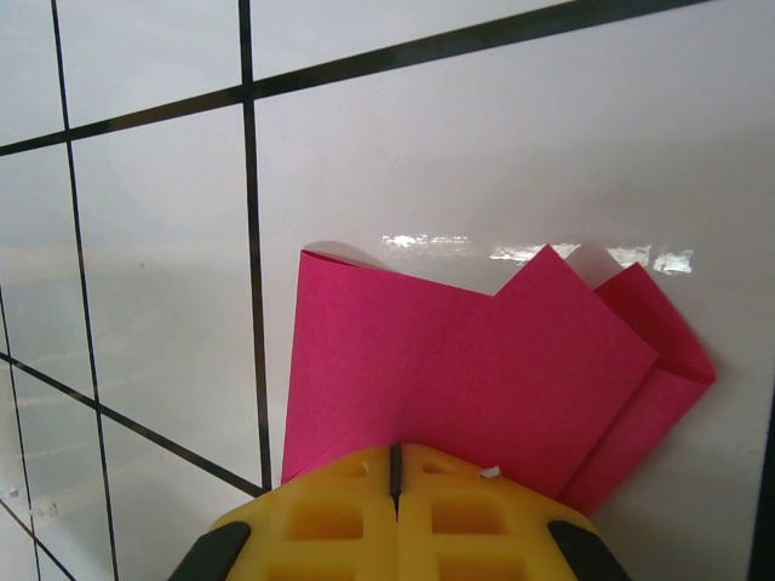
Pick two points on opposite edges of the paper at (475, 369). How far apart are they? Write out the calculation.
Physical size ~ 7.6 cm
Edges: (293, 351), (700, 393)
Size in pixels = sqrt((700 - 293)**2 + (393 - 351)**2) = 409 px
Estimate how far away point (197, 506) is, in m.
0.147
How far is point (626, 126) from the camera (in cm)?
6.3
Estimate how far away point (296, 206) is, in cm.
10.3
